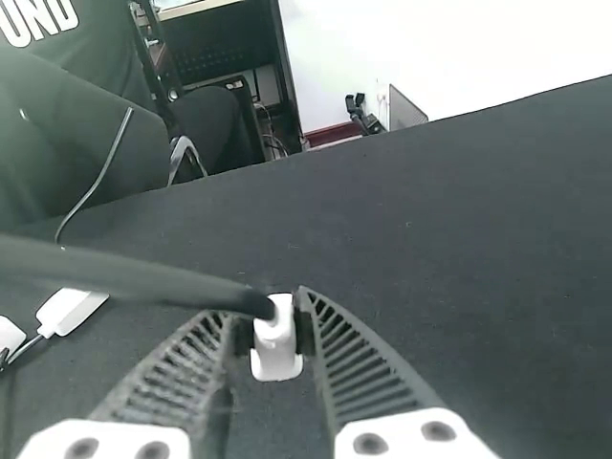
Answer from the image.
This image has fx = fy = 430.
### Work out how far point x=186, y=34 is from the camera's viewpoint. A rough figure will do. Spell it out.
One hundred fifty centimetres.

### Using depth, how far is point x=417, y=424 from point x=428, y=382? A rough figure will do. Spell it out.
Nineteen centimetres.

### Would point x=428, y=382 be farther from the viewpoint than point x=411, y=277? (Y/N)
N.

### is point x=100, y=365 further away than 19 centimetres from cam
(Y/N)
Y.

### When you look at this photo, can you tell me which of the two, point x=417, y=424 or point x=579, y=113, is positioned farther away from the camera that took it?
Point x=579, y=113.

